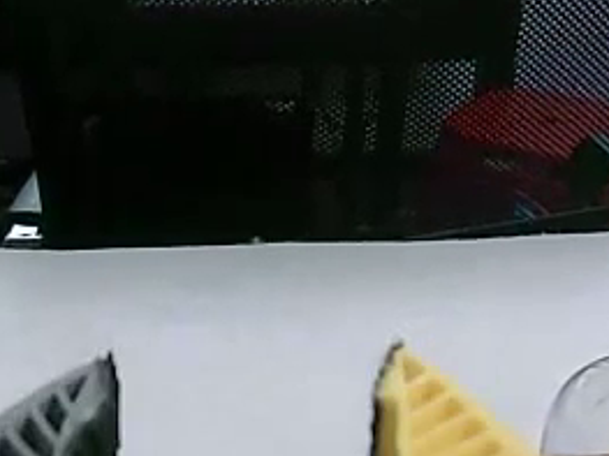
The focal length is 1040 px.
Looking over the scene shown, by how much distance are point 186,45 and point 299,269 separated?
182 millimetres

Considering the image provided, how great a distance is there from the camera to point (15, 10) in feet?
1.910

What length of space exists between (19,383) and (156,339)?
0.057 metres

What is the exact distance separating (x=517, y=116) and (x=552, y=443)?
0.426 m

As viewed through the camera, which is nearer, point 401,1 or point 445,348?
point 445,348

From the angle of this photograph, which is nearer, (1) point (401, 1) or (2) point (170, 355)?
(2) point (170, 355)

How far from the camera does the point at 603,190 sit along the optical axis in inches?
27.50

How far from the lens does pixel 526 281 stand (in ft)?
1.538

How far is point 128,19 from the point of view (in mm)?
576

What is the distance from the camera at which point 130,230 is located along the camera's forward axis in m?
0.692

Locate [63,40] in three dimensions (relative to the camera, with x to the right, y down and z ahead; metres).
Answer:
(-0.140, -0.109, 0.594)

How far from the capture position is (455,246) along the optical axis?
49.4cm

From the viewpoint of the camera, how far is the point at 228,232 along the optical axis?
0.687 metres

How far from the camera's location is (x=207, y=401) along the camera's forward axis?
38.1 cm

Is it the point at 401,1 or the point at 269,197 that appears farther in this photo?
the point at 269,197

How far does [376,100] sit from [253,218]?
0.387ft

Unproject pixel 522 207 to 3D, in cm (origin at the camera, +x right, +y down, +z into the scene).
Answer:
(14.1, -1.4, 69.6)

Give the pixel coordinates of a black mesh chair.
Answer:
(434, 1)
